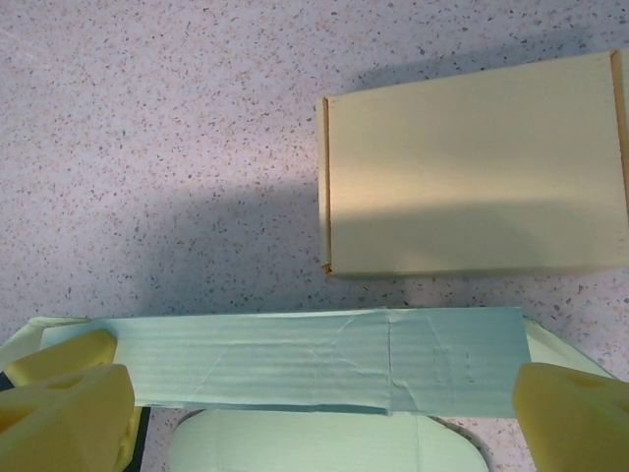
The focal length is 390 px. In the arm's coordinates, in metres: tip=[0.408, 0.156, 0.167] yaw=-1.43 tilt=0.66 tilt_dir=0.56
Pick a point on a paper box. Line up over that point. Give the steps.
Paper box: pixel (324, 358)
Going straight down, the gripper lands at: (361, 352)
Error right in the image ≈ -0.014 m
Error up in the image ≈ -0.003 m
Image right, in the arm's axes = (cos(yaw), sin(yaw)) = (cos(-1.43), sin(-1.43)) = (0.140, -0.990)
Image up, in the arm's axes = (-sin(yaw), cos(yaw)) = (0.990, 0.140)
Move = error right × image right + error up × image up = -0.014 × (0.140, -0.990) + (-0.003) × (0.990, 0.140) = (-0.005, 0.013) m
Target = tip + move = (0.408, 0.156) + (-0.005, 0.013) = (0.403, 0.169) m
Distance to move = √((-0.005)² + 0.013²) = 0.014 m
Lined up already (within 0.02 m)? 0.014 < 0.02, so yes
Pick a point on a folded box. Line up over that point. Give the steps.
Folded box: pixel (472, 167)
Going straight down, the gripper lands at: (361, 352)
Error right in the image ≈ 0.047 m
Error up in the image ≈ 0.083 m
Image right, in the arm's axes = (cos(yaw), sin(yaw)) = (cos(-1.43), sin(-1.43)) = (0.140, -0.990)
Image up, in the arm's axes = (-sin(yaw), cos(yaw)) = (0.990, 0.140)
Move = error right × image right + error up × image up = 0.047 × (0.140, -0.990) + 0.083 × (0.990, 0.140) = (0.089, -0.035) m
Target = tip + move = (0.408, 0.156) + (0.089, -0.035) = (0.497, 0.121) m
Distance to move = √(0.089² + (-0.035)²) = 0.096 m
Lined up already (within 0.02 m)? 0.096 ≥ 0.02, so no
